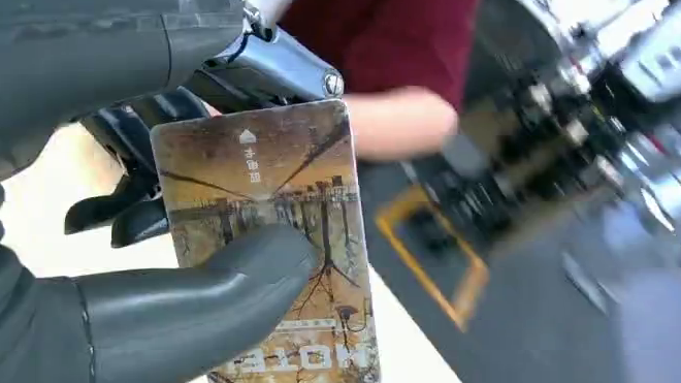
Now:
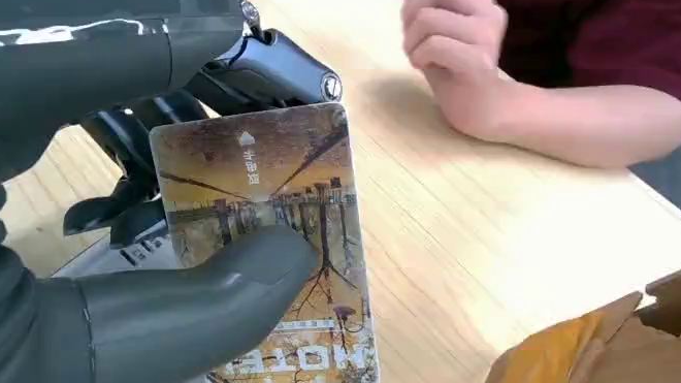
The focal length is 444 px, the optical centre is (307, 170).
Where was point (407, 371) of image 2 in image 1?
out of view
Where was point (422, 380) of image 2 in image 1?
out of view
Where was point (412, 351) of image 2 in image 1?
out of view
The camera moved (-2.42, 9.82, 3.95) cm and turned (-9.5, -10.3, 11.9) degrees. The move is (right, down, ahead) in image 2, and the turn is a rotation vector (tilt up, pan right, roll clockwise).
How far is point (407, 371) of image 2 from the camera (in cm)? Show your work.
Same point in image 1: out of view, so can't triangulate
Estimated depth ≈ 21.2 cm
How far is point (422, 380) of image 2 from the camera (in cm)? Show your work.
Same point in image 1: out of view, so can't triangulate
Estimated depth ≈ 21.2 cm
